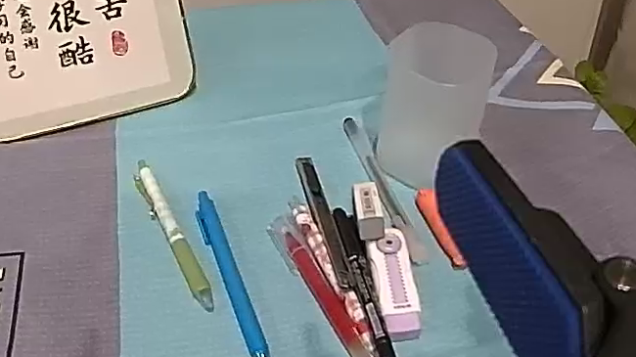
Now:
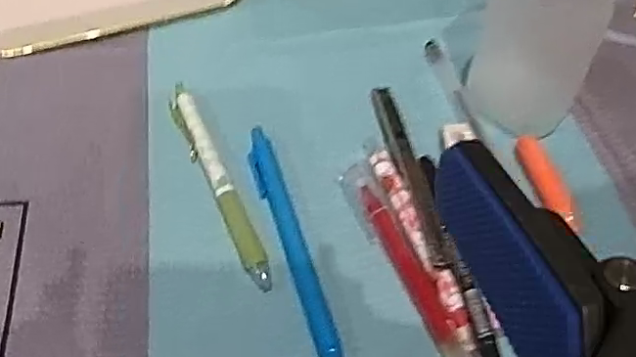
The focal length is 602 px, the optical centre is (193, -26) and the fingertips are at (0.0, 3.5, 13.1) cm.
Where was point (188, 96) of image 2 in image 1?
[148, 169]
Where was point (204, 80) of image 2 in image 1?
[162, 157]
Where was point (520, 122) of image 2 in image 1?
[419, 179]
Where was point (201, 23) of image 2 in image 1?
[158, 113]
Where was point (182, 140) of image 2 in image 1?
[143, 203]
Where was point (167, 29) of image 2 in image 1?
[131, 118]
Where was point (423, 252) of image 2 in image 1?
[333, 279]
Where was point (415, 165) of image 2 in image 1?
[328, 216]
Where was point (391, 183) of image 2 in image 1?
[309, 229]
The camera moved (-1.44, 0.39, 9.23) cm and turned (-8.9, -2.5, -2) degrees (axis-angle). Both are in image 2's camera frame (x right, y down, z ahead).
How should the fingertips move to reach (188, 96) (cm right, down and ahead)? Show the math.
In image 1: (148, 169)
Lens distortion: too large to triangulate
Estimated depth ~ 33.2 cm
Right of the camera = (x - centre x) * depth / focal length = (188 - 193) * 33.2 / 602 = -0.3 cm
Down from the camera = (y - centre y) * depth / focal length = (96 - (-26)) * 33.2 / 602 = 6.7 cm
From the fingertips = (right, down, depth) - fingertips = (-0.3, 6.7, 33.2) - (0.0, 3.5, 13.1) = (-0.3, 3.2, 20.1) cm
Is that point where the fingertips would close? no
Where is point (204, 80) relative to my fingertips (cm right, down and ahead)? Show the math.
In image 1: (162, 157)
Lens distortion: too large to triangulate
Estimated depth ~ 35.3 cm
Right of the camera = (x - centre x) * depth / focal length = (204 - 193) * 35.3 / 602 = 0.6 cm
Down from the camera = (y - centre y) * depth / focal length = (80 - (-26)) * 35.3 / 602 = 6.2 cm
From the fingertips = (right, down, depth) - fingertips = (0.6, 6.2, 35.3) - (0.0, 3.5, 13.1) = (0.6, 2.7, 22.2) cm
Is that point where the fingertips would close? no
